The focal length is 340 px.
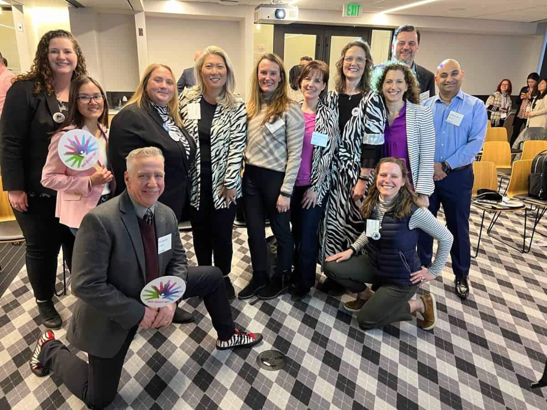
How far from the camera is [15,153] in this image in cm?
167

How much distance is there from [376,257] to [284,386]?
0.89 meters

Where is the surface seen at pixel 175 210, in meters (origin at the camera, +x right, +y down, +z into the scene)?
(-0.56, 0.03, 1.90)

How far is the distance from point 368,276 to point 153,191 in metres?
1.44

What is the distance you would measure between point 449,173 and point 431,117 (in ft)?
1.58

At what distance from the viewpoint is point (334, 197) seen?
89.0 inches

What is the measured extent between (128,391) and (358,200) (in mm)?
1667

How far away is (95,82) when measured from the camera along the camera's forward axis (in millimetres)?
1687

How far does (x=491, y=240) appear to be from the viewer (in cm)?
342

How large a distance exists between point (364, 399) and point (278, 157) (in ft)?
4.44

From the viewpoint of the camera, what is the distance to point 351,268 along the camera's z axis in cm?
214

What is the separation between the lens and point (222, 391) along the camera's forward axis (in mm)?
1627

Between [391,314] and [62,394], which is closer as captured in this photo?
[62,394]

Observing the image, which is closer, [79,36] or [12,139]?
[12,139]

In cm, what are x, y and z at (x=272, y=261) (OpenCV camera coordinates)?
(0, 41, 243)

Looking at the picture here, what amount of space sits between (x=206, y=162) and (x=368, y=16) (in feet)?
23.3

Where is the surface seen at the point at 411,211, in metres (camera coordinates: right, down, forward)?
(0.79, 0.04, 1.91)

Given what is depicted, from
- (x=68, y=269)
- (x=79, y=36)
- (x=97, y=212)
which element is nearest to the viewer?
(x=97, y=212)

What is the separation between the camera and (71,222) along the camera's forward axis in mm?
1665

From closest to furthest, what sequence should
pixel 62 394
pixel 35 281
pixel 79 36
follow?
pixel 62 394 < pixel 35 281 < pixel 79 36

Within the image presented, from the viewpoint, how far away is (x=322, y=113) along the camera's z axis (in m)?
2.07

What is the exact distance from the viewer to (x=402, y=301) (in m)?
1.98

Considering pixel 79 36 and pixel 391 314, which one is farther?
pixel 79 36
